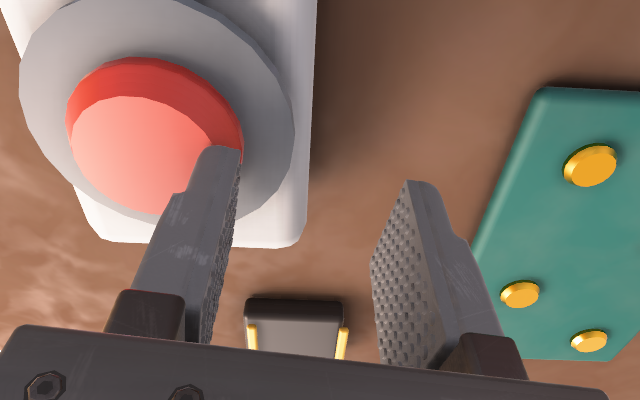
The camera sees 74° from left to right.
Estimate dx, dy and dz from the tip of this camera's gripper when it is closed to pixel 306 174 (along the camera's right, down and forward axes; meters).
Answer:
(-0.003, -0.013, 0.029)

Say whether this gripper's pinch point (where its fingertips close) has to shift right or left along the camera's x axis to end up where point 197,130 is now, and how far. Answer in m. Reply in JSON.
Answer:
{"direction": "left", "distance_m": 0.030}

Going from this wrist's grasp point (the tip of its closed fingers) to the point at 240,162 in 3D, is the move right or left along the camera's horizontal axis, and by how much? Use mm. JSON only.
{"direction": "left", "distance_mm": 22}

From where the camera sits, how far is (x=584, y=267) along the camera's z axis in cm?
23.3

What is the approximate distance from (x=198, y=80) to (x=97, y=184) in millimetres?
43

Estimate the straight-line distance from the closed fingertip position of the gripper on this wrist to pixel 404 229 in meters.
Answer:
0.030

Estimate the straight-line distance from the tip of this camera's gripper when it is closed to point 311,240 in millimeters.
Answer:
105

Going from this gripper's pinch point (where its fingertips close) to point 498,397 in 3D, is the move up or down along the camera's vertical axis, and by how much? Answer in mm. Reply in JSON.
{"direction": "down", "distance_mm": 28}

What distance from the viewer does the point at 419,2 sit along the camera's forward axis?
0.155 metres

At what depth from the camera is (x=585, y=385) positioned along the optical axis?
1.120ft

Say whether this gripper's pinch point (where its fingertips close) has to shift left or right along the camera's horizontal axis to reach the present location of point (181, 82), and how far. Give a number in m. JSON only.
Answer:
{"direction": "left", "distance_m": 0.033}

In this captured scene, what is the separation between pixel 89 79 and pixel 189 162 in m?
0.032

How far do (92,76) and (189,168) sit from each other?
3.3 cm

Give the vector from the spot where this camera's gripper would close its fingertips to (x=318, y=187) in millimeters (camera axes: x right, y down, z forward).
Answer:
(2, -10, 79)

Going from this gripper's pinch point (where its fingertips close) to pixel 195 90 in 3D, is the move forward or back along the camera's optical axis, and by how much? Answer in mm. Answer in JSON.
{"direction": "back", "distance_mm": 20}

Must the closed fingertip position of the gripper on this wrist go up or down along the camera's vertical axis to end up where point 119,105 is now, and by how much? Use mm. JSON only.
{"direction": "up", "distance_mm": 28}

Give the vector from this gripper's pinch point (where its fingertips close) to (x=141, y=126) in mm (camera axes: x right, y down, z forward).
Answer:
(-44, -23, -20)

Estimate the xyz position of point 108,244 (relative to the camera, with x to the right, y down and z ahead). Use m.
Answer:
(-0.118, 0.025, 0.238)

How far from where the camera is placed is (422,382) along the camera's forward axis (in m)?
0.067

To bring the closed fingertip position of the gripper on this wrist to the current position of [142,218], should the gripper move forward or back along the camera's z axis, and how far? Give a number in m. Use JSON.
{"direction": "forward", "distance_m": 0.020}
